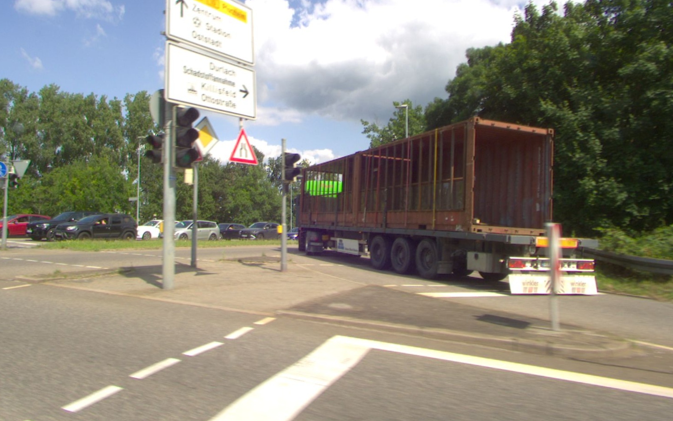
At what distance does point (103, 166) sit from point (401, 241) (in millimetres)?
69062

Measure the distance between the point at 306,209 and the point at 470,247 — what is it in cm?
1062

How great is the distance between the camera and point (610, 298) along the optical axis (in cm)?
1050

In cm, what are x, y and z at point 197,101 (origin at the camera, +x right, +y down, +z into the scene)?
(-271, -203, 853)

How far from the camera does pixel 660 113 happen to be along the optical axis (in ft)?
57.7

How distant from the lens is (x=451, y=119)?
2872 centimetres

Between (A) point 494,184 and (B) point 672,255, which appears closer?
(B) point 672,255

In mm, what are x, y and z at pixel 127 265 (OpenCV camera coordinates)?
(-6036, 1521, 12683)

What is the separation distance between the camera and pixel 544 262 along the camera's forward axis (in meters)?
9.84

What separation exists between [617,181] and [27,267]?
20279mm

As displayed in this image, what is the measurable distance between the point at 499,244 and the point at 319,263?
716 centimetres

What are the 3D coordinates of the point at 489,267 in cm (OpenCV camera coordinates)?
(328, 117, 1017)

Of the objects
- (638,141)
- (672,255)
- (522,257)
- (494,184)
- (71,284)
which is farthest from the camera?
(638,141)

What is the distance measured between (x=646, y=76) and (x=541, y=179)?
9.24 m

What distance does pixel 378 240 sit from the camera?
1460cm

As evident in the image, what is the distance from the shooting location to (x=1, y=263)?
11613 mm

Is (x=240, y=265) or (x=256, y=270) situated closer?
(x=256, y=270)

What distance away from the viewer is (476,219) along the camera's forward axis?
10588 millimetres

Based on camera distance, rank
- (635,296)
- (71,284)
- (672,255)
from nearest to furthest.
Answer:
(71,284)
(635,296)
(672,255)

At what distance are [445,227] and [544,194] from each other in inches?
106

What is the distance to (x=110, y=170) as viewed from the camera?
6970 cm

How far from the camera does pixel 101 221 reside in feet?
76.7

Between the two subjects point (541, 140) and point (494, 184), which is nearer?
point (541, 140)
